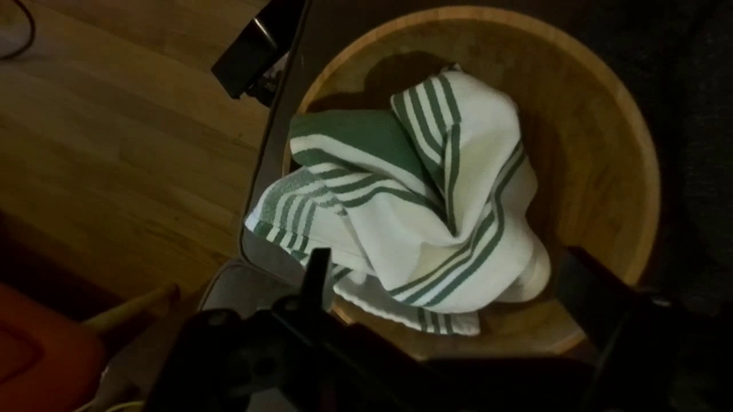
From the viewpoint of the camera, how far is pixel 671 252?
0.320 m

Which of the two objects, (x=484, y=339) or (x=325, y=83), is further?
(x=484, y=339)

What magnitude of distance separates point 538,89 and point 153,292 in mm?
1038

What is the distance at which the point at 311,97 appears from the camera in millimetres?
337

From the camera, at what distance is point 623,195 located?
29.2 cm

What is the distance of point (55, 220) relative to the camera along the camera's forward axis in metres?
1.169

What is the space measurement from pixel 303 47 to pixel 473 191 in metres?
0.307

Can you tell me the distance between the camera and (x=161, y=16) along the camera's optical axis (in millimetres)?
972

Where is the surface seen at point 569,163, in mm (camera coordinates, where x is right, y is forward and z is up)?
(170, 357, 38)

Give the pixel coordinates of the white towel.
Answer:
(481, 263)

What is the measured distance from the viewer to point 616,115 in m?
0.266

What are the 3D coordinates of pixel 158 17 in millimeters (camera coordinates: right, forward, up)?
(-487, 974, 443)

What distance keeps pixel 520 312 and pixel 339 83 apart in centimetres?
25.1

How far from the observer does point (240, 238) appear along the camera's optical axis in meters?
0.558

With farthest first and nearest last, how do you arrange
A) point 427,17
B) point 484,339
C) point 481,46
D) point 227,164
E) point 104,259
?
point 104,259 → point 227,164 → point 484,339 → point 481,46 → point 427,17

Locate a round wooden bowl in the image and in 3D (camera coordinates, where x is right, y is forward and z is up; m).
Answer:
(607, 148), at (0.169, 0.298, 0.043)

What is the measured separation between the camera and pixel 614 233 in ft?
1.003

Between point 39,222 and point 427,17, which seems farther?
point 39,222

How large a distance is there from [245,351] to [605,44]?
34.7 cm
